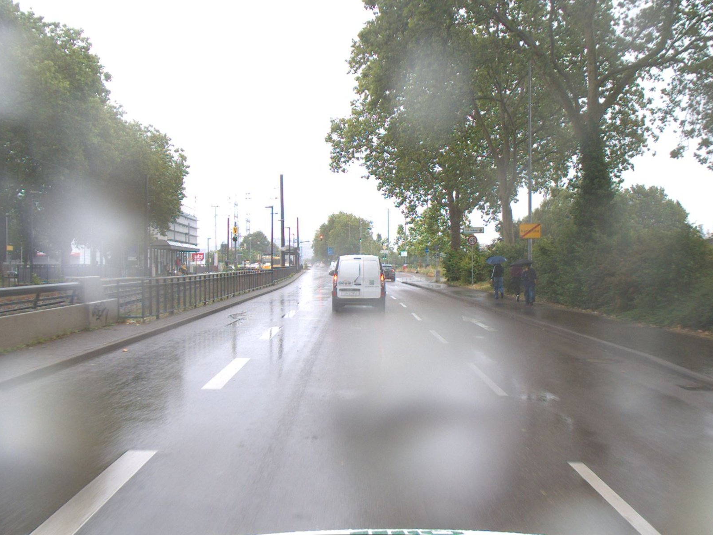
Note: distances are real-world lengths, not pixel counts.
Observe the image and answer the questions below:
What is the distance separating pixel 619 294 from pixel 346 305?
931cm

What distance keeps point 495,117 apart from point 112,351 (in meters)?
33.3

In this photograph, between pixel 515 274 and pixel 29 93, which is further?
pixel 29 93

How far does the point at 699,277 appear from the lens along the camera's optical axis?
54.5ft

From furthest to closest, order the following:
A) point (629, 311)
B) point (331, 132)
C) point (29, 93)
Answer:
point (331, 132) > point (29, 93) > point (629, 311)

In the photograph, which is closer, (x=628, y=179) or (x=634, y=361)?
(x=634, y=361)

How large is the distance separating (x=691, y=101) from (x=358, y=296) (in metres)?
13.8

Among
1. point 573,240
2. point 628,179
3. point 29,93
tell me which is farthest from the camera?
point 29,93

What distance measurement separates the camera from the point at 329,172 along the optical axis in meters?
52.9

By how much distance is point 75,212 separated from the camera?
69.5m

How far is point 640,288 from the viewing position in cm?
1829

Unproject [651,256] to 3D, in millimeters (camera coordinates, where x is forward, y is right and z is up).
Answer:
(18181, 7511, 260)

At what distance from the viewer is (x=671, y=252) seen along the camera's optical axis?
16.8 m

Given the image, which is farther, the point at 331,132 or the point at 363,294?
the point at 331,132

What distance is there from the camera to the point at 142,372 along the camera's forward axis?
8540 mm

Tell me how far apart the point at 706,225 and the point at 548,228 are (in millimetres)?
13869

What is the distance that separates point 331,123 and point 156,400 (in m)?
47.4

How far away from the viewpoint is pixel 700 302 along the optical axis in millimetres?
14977

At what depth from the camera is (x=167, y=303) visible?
61.1ft

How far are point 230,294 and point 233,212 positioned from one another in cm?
1605

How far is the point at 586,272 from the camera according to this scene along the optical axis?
71.9ft

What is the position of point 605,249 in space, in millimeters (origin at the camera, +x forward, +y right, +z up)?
(23091, 8052, 537)

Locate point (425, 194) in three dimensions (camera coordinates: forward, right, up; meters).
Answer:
(59.96, 5.76, 5.82)
